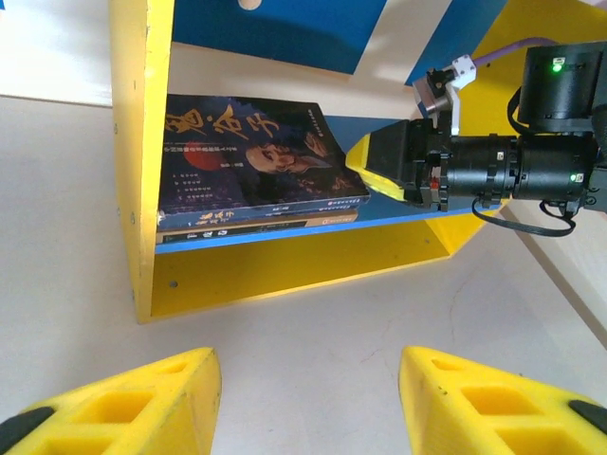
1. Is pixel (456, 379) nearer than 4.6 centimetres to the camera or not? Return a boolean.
false
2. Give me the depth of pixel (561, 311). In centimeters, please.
65.8 centimetres
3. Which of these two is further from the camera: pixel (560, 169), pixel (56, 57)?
pixel (56, 57)
